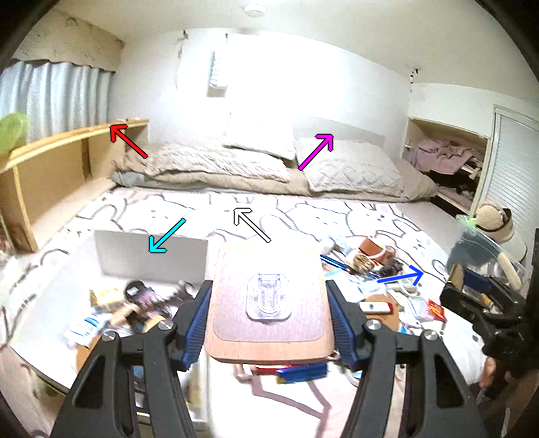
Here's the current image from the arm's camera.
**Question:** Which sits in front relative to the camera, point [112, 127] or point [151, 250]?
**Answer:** point [151, 250]

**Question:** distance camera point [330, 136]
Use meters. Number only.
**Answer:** 1.289

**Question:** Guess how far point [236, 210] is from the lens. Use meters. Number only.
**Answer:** 0.743

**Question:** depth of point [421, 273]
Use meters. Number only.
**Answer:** 0.514

